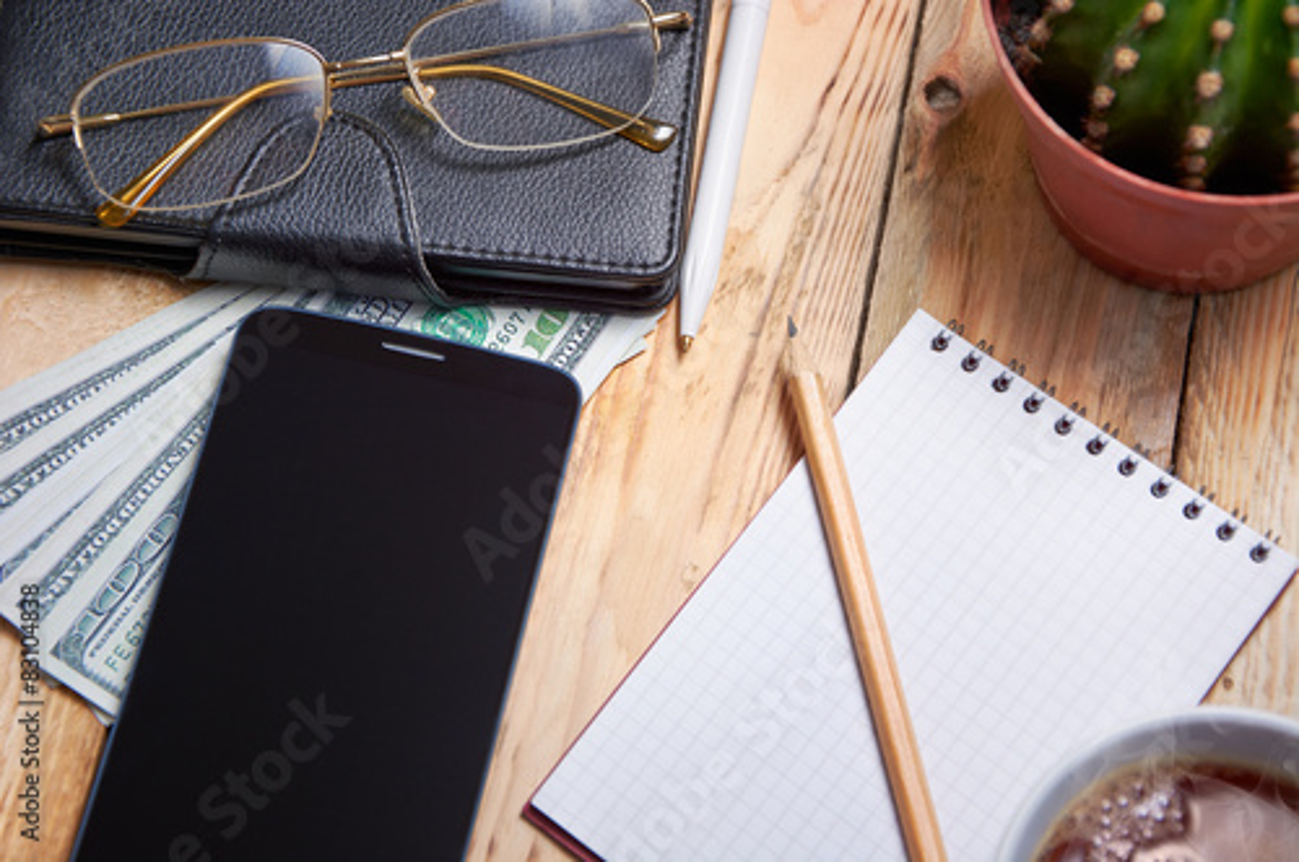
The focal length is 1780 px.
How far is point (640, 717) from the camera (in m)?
0.372
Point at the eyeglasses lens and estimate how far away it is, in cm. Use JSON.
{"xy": [203, 123], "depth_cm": 38.5}
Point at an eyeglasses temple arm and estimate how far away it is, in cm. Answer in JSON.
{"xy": [183, 154], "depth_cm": 38.3}
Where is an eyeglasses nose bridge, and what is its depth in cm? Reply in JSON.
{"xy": [367, 71], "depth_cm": 38.8}
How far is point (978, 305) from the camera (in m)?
0.392
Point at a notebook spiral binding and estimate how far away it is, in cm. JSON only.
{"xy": [1097, 437], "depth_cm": 37.9}
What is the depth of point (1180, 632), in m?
0.370
